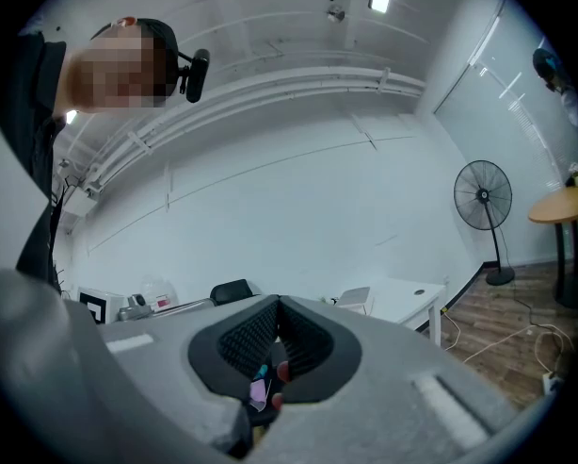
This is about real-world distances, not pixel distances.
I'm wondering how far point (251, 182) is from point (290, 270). Close to 3.0 feet.
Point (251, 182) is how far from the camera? Around 4.5 feet.
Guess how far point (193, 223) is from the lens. 4.2 feet.
